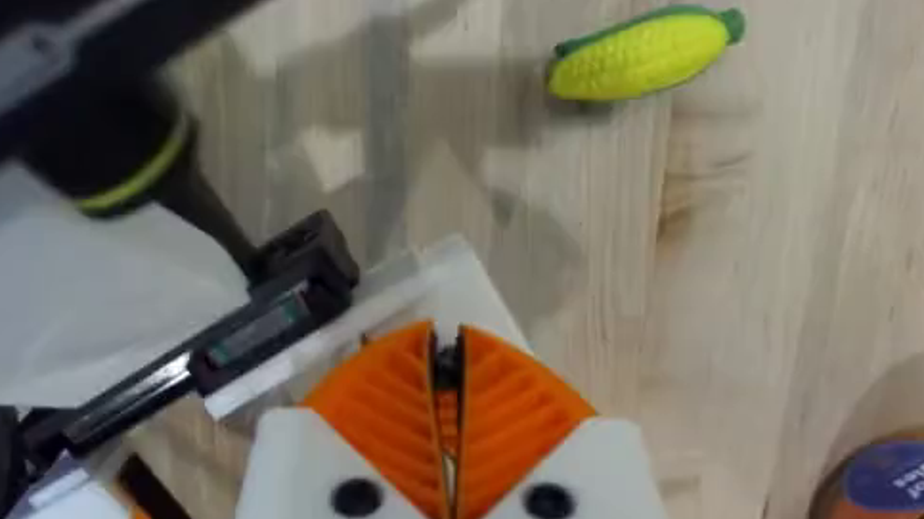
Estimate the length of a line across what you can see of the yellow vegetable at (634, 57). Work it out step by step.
Actual span: about 9.4 cm
Endpoints: (547, 87), (745, 21)
Span in the image = sqrt((745 - 547)^2 + (87 - 21)^2) = 209 px
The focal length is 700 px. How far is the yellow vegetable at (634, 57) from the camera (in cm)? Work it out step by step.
Depth = focal length * actual span / span in the image = 700 * 9.4 / 209 = 31.5 cm
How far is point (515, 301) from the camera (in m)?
0.389
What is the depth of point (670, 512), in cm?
43.5
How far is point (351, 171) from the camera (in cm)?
36.4
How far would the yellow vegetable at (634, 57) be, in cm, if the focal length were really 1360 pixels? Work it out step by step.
Depth = focal length * actual span / span in the image = 1360 * 9.4 / 209 = 61.2 cm
